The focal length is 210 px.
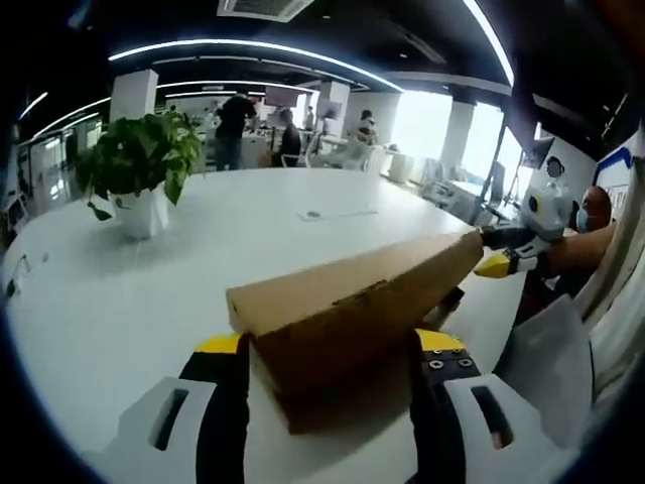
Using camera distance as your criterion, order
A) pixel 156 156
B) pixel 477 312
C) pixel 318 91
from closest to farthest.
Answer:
pixel 156 156 → pixel 477 312 → pixel 318 91

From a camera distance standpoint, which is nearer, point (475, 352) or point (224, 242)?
point (475, 352)

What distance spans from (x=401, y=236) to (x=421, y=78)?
5073 millimetres

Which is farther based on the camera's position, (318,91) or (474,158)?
(318,91)

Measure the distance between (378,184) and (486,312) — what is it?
91.8cm

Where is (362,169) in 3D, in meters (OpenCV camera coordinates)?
(0.530, -1.157, 3.357)

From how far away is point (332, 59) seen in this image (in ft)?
10.92

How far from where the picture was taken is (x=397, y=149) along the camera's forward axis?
4689 millimetres

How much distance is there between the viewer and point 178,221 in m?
0.47

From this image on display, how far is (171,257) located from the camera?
1.154ft

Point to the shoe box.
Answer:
(353, 323)

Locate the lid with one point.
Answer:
(348,303)

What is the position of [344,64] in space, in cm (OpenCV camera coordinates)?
(31.0, -388.1, 350.6)

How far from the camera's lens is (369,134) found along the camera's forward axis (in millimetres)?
3193

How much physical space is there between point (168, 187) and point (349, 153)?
3.07 m

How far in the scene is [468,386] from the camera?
0.178ft

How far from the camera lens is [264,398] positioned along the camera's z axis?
0.19 meters

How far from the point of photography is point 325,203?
73.9 cm

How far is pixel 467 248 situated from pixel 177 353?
1.322 ft
